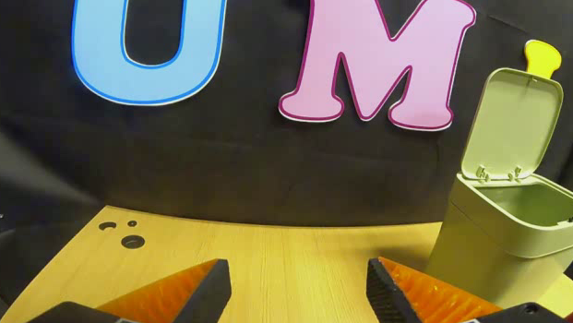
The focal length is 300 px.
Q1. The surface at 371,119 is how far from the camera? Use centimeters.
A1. 52cm

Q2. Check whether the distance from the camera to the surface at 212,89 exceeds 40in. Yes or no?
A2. no

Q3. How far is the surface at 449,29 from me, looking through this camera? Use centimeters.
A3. 44cm

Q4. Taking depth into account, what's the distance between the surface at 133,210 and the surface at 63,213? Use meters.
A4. 0.20m

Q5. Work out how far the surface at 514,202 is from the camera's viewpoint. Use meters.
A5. 0.43m

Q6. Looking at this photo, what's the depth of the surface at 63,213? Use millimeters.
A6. 584mm

